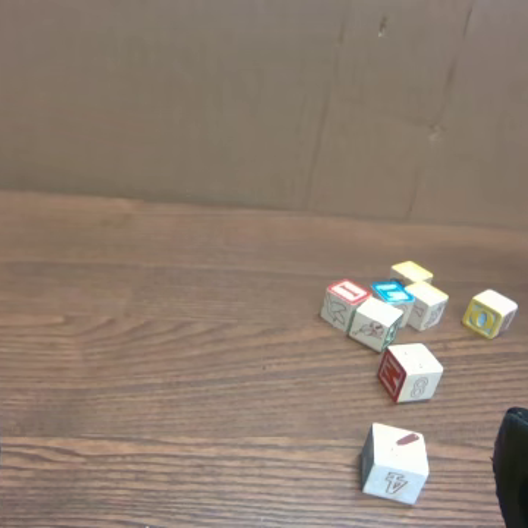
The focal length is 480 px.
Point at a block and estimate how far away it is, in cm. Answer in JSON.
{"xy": [395, 468], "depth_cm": 26.3}
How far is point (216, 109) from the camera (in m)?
0.565
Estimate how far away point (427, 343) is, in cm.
41.2
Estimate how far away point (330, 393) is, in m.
0.346
